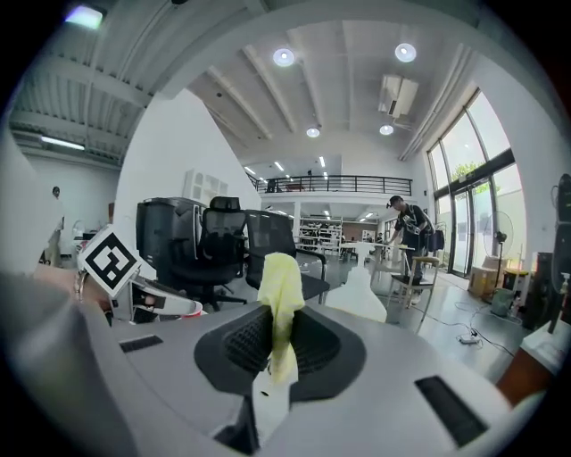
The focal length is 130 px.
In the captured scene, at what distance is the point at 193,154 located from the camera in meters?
2.15

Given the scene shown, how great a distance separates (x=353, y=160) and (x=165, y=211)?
6670 millimetres

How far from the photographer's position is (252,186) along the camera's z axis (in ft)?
13.85

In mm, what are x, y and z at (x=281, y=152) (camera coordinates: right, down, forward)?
(-194, -4089, 6179)

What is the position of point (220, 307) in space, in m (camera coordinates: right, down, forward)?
(-0.632, 0.728, 1.148)

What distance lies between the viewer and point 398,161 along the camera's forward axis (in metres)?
4.45

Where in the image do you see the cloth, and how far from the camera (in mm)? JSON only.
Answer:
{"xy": [280, 294], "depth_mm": 96}

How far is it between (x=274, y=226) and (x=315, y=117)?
20.309ft

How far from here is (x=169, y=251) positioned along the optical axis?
1.01 metres

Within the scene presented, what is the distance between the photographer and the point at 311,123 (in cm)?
509.3

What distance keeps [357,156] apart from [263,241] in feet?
20.81

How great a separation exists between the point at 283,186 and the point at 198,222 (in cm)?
595.4

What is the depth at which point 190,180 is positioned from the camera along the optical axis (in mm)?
2159

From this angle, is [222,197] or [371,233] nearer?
[222,197]

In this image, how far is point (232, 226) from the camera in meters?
1.37

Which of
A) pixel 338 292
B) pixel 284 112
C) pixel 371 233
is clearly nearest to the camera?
pixel 338 292

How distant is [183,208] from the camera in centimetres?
113.2
